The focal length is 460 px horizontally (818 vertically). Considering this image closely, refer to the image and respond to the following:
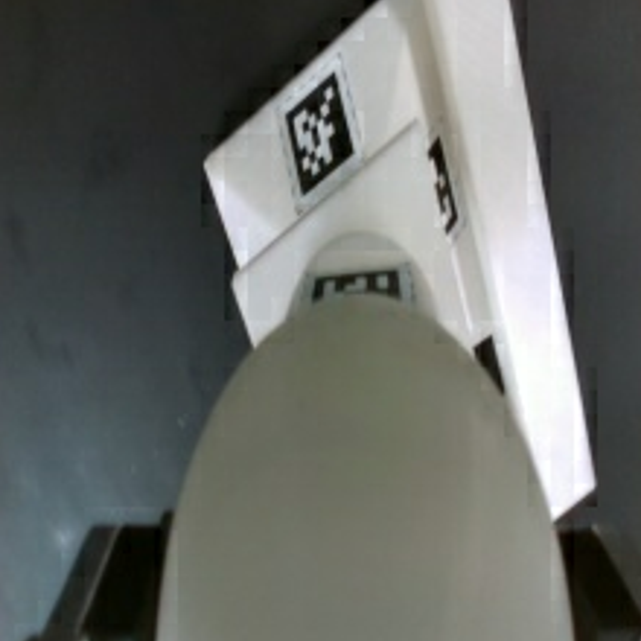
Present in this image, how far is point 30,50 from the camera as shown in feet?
0.57

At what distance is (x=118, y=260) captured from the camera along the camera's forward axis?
19.3 cm

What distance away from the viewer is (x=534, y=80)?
0.18 m

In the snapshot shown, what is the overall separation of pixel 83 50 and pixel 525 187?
16.4 centimetres

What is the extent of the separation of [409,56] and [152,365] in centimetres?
12.9

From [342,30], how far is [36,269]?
0.14 meters

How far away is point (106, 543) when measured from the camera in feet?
0.28

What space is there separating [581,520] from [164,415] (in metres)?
0.20

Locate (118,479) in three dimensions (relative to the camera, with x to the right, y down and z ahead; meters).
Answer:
(-0.094, 0.042, 0.215)

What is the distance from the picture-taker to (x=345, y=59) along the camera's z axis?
163 mm

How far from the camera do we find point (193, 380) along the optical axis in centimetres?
20.4

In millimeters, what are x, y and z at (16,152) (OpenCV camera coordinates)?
(-121, -37, 183)

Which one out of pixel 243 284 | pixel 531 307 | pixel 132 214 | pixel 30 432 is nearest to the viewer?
pixel 243 284

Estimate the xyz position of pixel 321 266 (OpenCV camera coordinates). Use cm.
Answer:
(0.0, -0.8, 11.7)

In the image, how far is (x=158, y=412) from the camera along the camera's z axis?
20.8 cm

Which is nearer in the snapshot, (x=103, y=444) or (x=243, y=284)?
(x=243, y=284)

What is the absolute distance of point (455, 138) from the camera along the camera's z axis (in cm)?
16.1

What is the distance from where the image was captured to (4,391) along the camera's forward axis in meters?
0.21

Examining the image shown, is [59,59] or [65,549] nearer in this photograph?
[59,59]

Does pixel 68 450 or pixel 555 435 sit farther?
pixel 68 450

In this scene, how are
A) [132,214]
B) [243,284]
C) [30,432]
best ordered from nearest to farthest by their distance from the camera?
[243,284] < [132,214] < [30,432]

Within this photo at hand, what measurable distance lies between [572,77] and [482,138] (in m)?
0.05

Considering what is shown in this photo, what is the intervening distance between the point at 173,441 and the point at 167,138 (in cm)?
7.7
